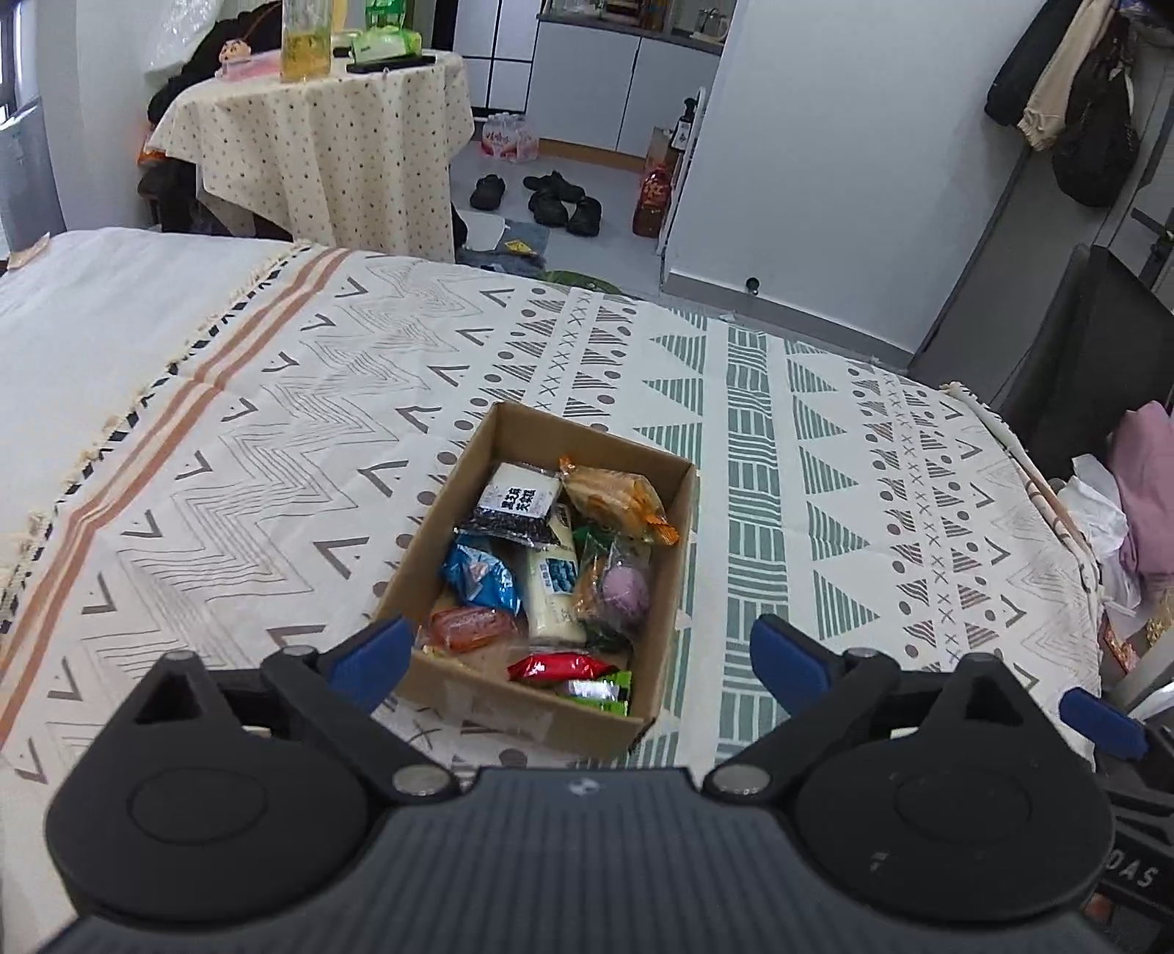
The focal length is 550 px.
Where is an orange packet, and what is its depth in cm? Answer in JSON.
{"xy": [613, 497], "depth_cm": 35.2}
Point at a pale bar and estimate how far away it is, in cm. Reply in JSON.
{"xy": [552, 588], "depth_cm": 37.0}
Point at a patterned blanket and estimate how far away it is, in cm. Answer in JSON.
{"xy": [771, 470], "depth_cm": 54.5}
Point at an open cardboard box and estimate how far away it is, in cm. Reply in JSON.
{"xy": [665, 646], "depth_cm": 28.5}
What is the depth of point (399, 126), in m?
0.712
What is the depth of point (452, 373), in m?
0.572
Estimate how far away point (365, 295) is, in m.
0.643
